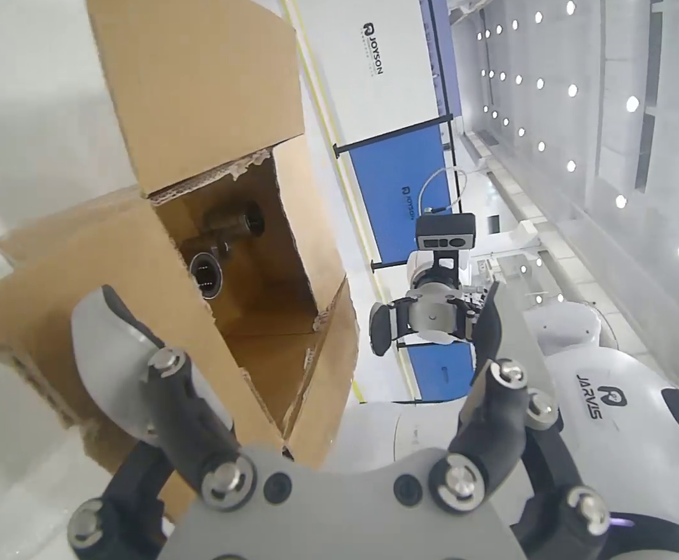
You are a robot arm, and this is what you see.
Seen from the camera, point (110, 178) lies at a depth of 0.305 m.
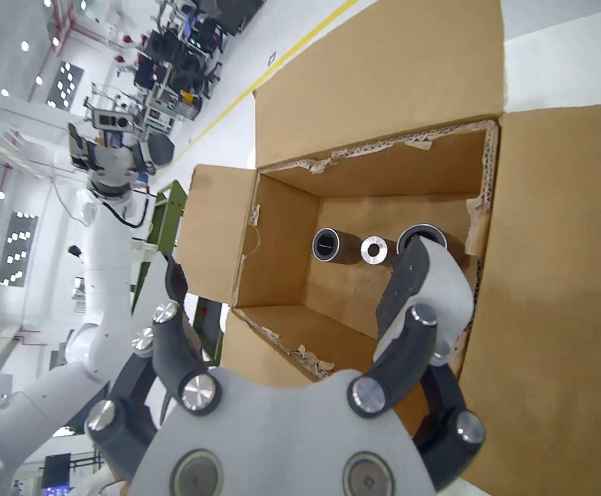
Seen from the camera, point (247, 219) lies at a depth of 0.360 m.
